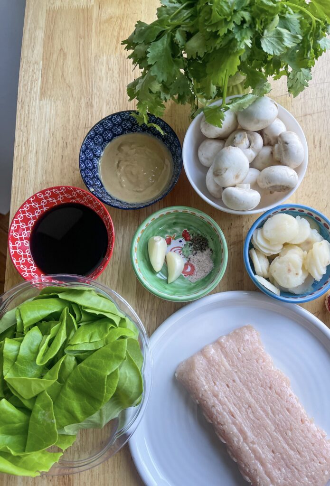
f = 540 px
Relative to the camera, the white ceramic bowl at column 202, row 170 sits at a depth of 0.606 m.
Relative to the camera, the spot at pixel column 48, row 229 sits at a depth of 0.606 m.
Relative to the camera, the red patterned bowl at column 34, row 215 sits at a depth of 0.599 m.
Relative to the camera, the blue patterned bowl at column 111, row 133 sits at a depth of 0.615 m.
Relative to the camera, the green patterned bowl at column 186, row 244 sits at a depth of 0.629 m.
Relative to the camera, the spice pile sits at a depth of 0.620 m.
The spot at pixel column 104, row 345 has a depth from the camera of 0.490 m.
